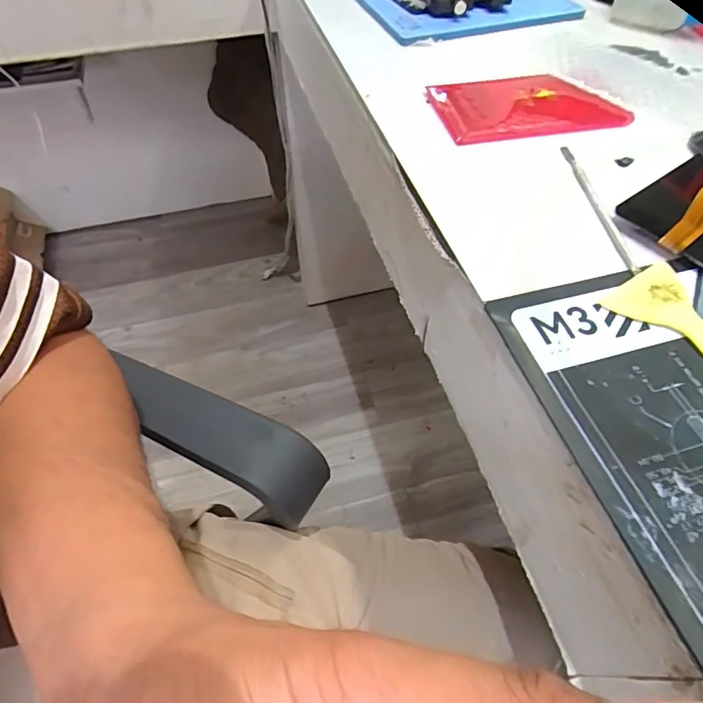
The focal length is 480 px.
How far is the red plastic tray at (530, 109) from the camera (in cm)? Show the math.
Edges: (446, 130), (631, 112)
Actual size ~ 16.1 cm
Size in pixels = sqrt((631 - 446)**2 + (130 - 112)**2) = 186 px
Distance = focal length * actual size / size in pixels = 480 * 16.1 / 186 = 41.5 cm
